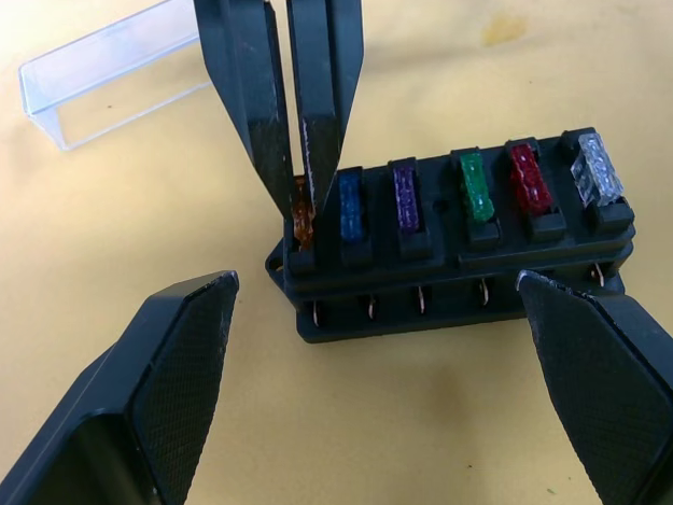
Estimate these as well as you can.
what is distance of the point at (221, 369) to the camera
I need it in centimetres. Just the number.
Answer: 9.2
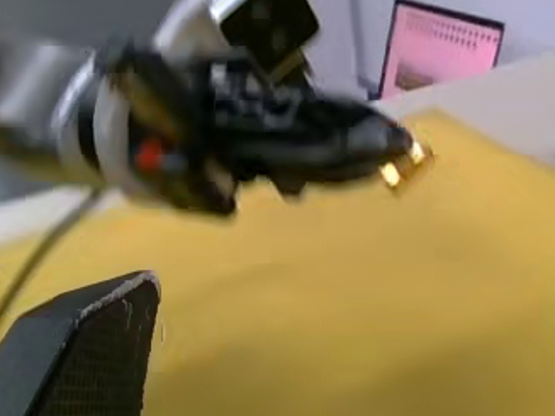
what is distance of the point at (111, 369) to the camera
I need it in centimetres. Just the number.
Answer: 8.2
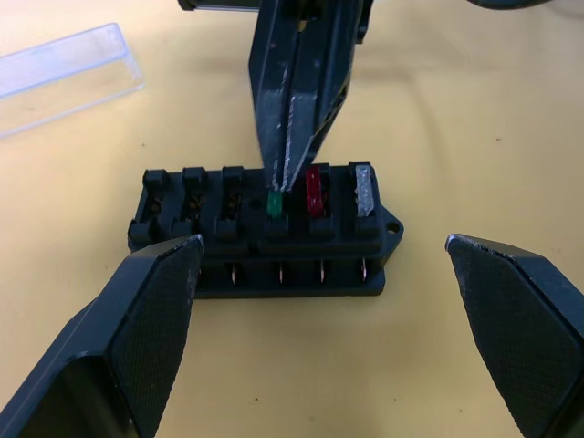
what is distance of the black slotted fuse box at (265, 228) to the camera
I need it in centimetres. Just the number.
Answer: 11.8
